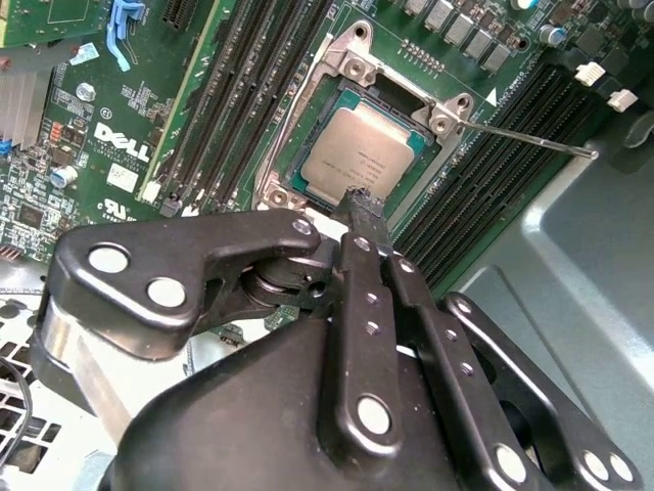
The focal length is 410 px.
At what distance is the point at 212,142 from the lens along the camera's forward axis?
18.7cm

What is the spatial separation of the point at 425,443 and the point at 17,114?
202 millimetres

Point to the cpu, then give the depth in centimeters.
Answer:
(360, 152), 18.6 centimeters

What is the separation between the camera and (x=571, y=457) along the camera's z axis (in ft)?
0.269

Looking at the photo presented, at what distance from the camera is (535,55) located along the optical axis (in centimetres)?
17.3

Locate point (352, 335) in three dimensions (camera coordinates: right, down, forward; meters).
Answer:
(0.005, 0.018, 0.078)

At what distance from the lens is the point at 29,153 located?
193 millimetres

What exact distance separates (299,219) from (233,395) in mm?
64

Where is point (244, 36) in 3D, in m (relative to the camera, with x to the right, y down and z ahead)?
(-0.033, -0.085, 0.165)

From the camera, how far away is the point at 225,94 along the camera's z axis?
0.176 m

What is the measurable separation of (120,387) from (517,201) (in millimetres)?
200

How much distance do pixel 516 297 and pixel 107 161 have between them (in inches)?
8.20

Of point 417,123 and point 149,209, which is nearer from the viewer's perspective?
point 417,123

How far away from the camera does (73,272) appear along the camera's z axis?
0.210 ft

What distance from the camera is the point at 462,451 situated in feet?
0.229

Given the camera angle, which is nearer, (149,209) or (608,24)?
(608,24)

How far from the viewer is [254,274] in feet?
0.359

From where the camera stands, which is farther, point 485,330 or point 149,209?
point 149,209
